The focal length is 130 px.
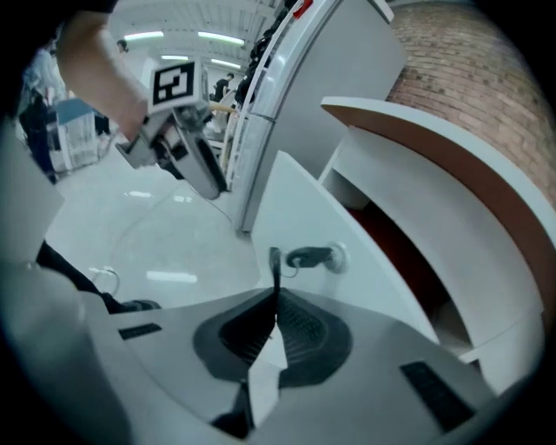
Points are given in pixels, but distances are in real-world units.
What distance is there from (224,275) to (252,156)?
0.609 m

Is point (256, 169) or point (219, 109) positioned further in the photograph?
point (219, 109)

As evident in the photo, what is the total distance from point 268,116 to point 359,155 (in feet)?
1.472

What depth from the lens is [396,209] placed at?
0.116m

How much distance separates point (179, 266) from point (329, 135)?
1000 millimetres

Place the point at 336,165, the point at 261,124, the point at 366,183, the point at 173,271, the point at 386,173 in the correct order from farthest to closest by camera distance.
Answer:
the point at 173,271 → the point at 261,124 → the point at 336,165 → the point at 366,183 → the point at 386,173

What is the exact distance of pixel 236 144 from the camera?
88.7 cm

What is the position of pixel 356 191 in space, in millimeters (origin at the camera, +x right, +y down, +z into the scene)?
(152, -65, 236)

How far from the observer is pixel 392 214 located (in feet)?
0.396

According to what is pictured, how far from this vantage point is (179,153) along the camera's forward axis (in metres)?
0.123

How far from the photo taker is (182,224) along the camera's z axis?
2.429 feet

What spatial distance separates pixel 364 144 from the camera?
150 mm

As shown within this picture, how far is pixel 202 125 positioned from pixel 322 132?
54.9cm

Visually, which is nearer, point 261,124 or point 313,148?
point 261,124

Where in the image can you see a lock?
[314, 255]

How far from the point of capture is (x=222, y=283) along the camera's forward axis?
0.597 m

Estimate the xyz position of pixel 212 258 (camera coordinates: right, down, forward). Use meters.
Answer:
(-0.381, 0.193, 0.672)

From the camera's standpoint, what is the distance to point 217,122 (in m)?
1.222
